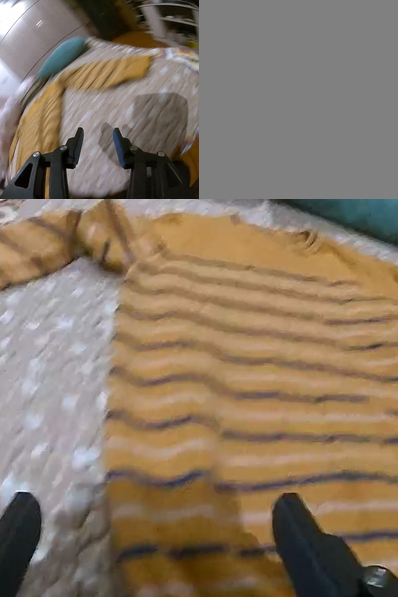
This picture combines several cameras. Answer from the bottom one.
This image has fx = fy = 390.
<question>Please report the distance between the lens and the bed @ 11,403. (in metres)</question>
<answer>About 0.236 metres</answer>
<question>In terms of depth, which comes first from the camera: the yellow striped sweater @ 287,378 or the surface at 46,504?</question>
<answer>The surface at 46,504</answer>
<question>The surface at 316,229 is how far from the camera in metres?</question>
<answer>About 0.626 metres</answer>
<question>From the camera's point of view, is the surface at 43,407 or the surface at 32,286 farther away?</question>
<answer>The surface at 32,286</answer>
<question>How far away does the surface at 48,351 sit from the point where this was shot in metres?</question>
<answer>About 0.285 metres</answer>
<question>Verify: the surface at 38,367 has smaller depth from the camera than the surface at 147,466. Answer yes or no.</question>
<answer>No</answer>
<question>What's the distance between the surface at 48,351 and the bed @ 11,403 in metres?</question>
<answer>About 0.063 metres</answer>
